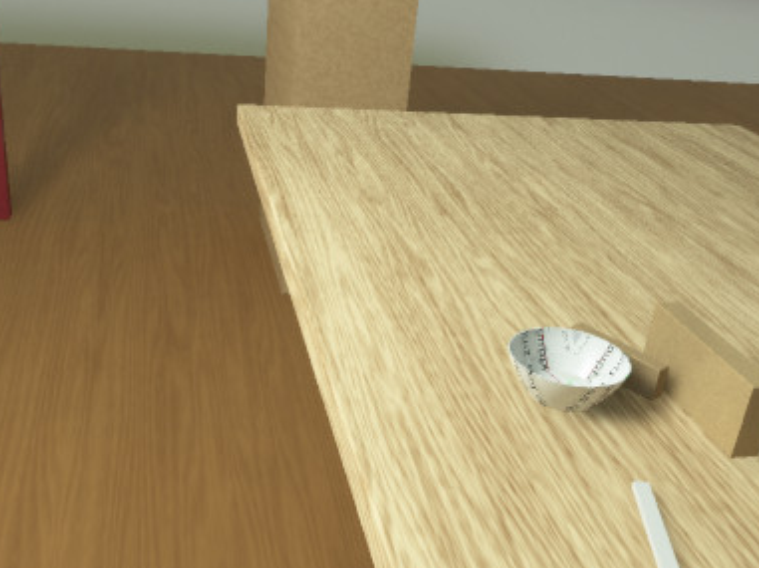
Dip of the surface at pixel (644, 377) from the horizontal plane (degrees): 89
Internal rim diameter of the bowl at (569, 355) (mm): 84
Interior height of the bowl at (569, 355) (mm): 27
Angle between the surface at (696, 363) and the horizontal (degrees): 90
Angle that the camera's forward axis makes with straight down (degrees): 66
